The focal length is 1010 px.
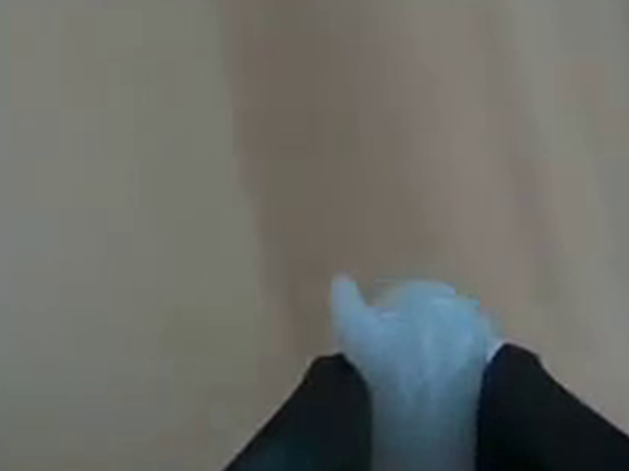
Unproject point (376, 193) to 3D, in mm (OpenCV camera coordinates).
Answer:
(11, -7, 173)

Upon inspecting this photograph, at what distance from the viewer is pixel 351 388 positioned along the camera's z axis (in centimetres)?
9.5

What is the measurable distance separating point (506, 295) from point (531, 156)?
27 mm

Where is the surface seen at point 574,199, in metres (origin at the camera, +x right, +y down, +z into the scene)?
(0.048, -0.007, 0.187)

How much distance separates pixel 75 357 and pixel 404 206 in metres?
0.06

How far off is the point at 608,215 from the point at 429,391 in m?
0.09

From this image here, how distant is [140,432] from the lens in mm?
149

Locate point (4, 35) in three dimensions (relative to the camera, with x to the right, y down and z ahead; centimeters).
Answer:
(-4.8, -3.1, 15.7)

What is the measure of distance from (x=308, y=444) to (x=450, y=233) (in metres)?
0.10

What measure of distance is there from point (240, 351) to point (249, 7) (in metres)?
0.06

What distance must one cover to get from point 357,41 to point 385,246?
1.44 inches

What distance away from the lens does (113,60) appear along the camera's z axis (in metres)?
0.16

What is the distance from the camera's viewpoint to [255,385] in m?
0.16

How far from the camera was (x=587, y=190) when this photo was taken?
18.8 centimetres

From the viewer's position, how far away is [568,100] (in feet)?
0.62

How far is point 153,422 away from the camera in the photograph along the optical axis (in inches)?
5.90

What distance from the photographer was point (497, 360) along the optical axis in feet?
0.34

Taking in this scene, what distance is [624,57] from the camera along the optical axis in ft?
0.64
